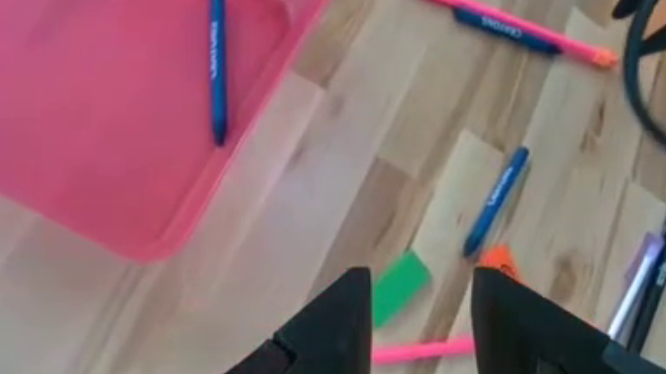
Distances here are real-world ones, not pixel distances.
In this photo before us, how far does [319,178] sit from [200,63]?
0.09 metres

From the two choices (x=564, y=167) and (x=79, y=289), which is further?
(x=564, y=167)

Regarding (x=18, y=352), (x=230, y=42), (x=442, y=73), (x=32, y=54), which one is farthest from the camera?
(x=442, y=73)

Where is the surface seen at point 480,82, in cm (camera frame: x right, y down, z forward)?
(10.0, -7.0, 37.4)

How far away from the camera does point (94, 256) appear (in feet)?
0.92

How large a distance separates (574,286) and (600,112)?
133 mm

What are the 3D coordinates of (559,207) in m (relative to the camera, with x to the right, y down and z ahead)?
(0.154, 0.014, 0.371)

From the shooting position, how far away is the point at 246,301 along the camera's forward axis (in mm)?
296

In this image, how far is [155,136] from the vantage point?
30.0 centimetres

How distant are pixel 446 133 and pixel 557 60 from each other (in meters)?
0.12

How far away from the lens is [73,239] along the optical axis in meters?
0.28

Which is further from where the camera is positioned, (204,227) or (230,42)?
(230,42)

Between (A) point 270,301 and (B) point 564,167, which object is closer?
(A) point 270,301

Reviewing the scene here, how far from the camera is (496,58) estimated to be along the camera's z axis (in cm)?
38.2

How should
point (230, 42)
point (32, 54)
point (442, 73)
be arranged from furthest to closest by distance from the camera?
point (442, 73), point (230, 42), point (32, 54)

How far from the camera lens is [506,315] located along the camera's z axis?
82 mm

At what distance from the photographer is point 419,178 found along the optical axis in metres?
0.34

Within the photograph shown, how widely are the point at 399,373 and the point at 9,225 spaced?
0.21m

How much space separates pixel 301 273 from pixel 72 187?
0.12m

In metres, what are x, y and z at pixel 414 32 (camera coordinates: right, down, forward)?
(0.054, -0.101, 0.366)

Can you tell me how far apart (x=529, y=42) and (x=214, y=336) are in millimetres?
285

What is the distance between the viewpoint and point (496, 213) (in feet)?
1.15

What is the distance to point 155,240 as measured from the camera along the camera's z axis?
289 millimetres
